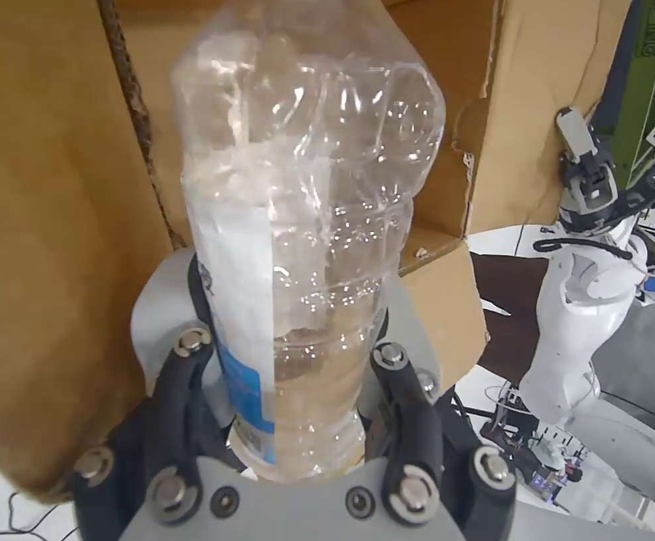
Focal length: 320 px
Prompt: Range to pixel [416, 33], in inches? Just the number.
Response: 12.3

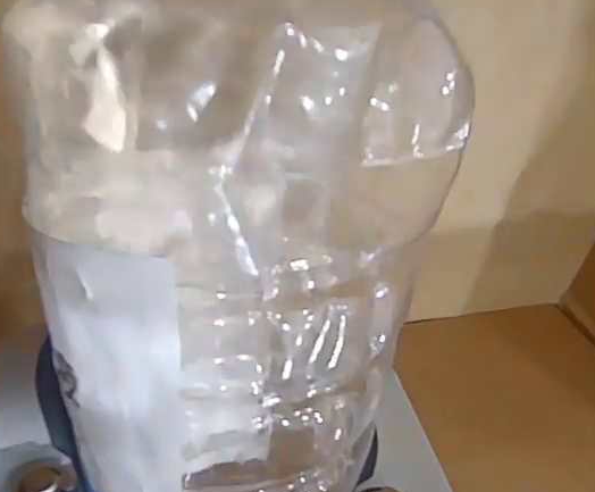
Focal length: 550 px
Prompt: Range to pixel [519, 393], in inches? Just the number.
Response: 8.9

